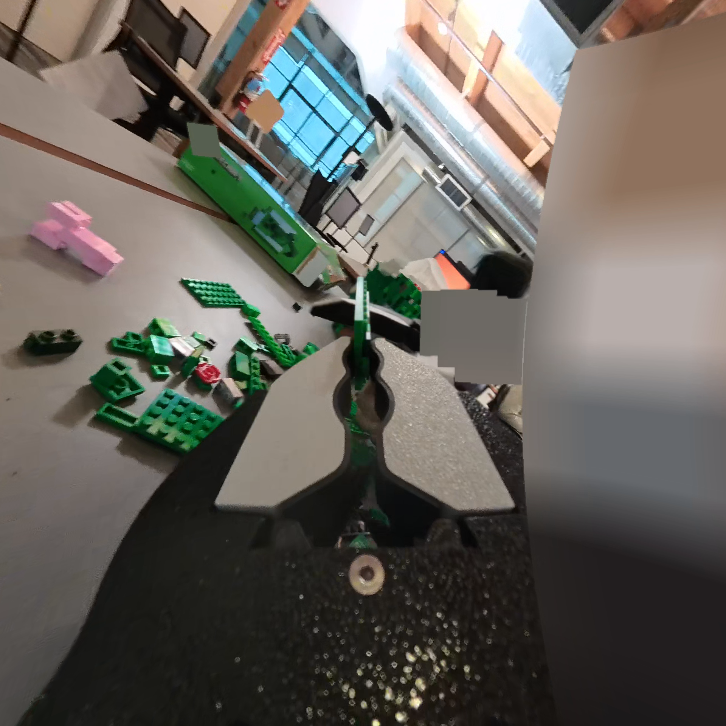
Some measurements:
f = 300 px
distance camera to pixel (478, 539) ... 0.058m
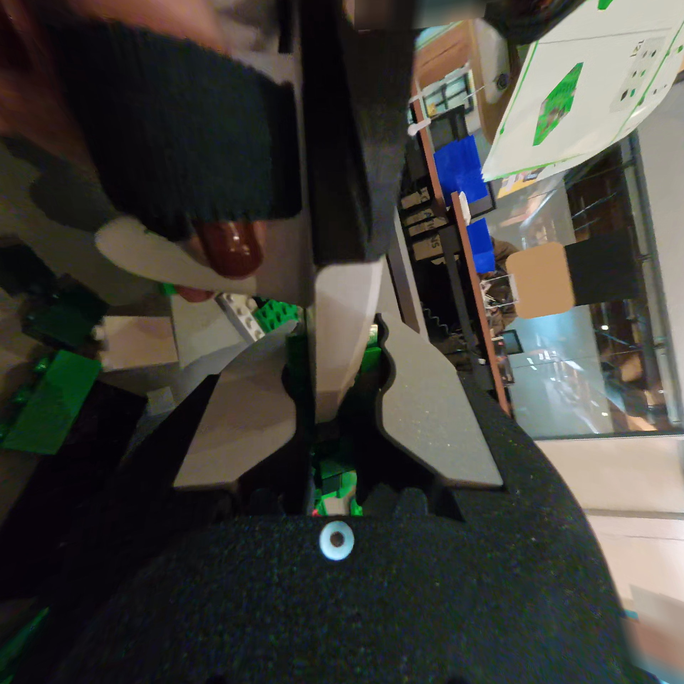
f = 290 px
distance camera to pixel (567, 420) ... 3.388m
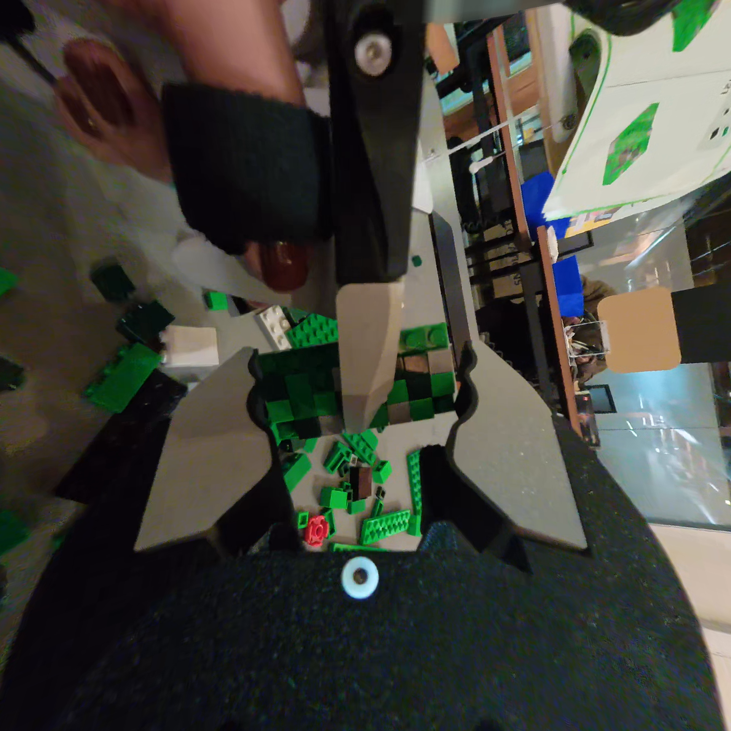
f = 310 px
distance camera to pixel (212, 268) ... 0.083m
